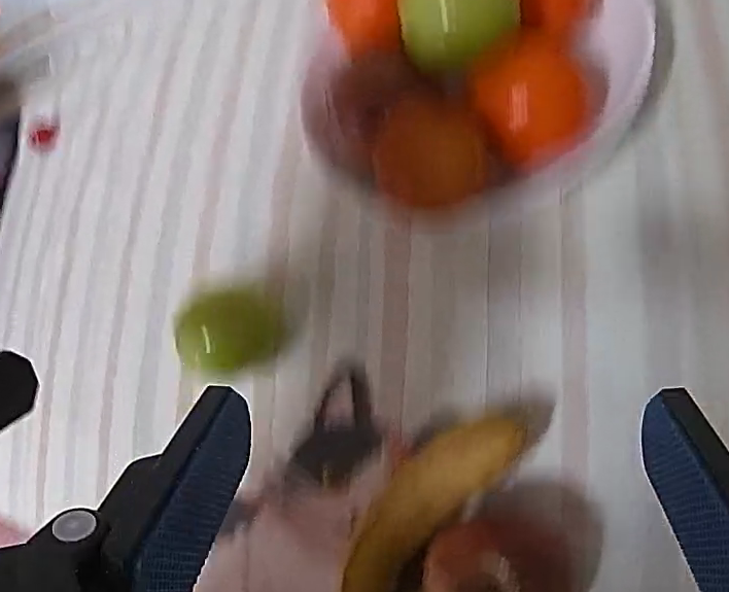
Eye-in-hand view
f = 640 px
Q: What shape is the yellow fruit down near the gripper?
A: It is long and gently curved.
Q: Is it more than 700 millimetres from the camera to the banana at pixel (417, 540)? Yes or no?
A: No
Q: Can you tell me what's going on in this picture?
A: A gripper hovers over a striped cloth with a bowl of fruit, a green fruit, a banana, a reddish round fruit and a pinkish item with a dark, pointed-ear shape on it.
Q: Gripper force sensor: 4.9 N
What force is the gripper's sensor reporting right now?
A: The gripper force sensor reads 4.9 N.
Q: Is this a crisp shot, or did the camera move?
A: The picture is quite blurry, as if the camera was moving.
